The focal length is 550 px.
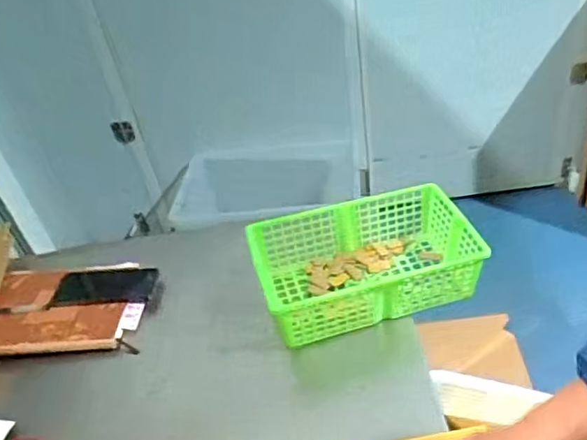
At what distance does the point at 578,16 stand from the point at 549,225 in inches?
28.87

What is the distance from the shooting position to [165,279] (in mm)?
976

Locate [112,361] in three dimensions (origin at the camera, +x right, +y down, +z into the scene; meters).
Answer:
(-0.266, 0.215, 0.851)

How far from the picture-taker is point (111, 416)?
2.531 ft

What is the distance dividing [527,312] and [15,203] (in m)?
1.71

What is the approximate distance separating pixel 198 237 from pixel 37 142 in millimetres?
1118

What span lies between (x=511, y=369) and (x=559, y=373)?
14.1 cm

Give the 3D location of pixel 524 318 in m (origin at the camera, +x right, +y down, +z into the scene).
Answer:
(0.711, 0.303, 1.588)

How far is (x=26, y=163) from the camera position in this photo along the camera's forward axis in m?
1.96

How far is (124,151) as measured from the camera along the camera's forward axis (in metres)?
2.01

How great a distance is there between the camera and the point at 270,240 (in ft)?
2.99

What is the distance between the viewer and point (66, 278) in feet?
3.13

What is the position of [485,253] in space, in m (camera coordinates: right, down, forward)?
(0.287, 0.050, 0.786)

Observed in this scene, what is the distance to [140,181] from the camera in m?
2.05

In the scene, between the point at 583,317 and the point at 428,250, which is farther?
the point at 583,317

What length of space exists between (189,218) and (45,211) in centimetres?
62.0

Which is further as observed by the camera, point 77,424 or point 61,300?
point 61,300

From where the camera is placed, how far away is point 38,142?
1.95 metres

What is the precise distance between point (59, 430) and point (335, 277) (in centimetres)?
44.8

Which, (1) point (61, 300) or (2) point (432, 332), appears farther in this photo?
(2) point (432, 332)

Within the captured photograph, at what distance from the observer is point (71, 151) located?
77.92 inches

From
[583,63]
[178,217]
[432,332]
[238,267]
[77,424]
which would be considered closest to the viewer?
[77,424]

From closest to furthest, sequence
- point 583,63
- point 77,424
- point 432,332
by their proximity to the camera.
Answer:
point 77,424 < point 432,332 < point 583,63
